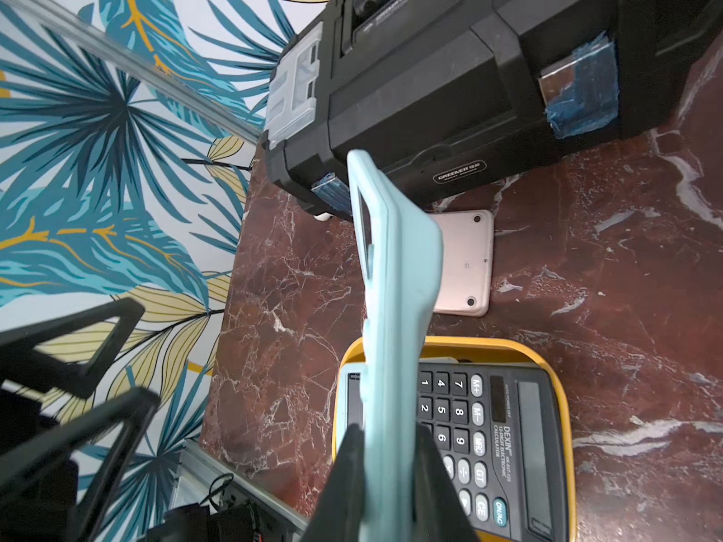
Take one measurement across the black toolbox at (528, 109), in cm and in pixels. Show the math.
True size ≈ 41.4 cm
Opposite edges: (266, 109), (672, 109)
Size in the image = 672 - 266 = 406 px
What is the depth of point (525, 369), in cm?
24.9
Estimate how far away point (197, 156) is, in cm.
75.3
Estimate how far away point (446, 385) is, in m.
0.28
